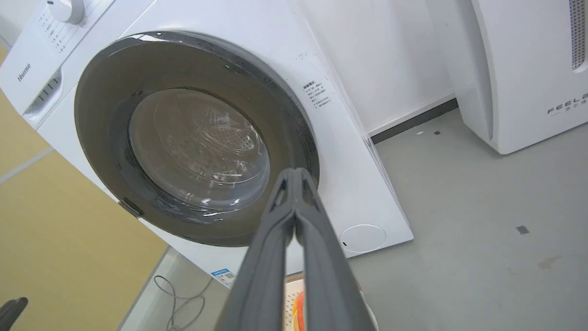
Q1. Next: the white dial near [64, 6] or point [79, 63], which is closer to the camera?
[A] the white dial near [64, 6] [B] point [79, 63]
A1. [A] the white dial near [64, 6]

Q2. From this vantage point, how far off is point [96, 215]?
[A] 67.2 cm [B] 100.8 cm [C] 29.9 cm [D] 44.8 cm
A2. [B] 100.8 cm

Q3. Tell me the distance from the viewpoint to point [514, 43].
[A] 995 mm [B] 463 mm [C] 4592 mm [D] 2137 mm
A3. [B] 463 mm

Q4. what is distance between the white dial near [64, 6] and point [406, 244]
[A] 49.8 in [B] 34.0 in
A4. [B] 34.0 in

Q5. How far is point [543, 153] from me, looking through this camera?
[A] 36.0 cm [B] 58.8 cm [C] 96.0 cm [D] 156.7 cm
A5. [B] 58.8 cm

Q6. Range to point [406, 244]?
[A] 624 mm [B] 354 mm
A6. [A] 624 mm

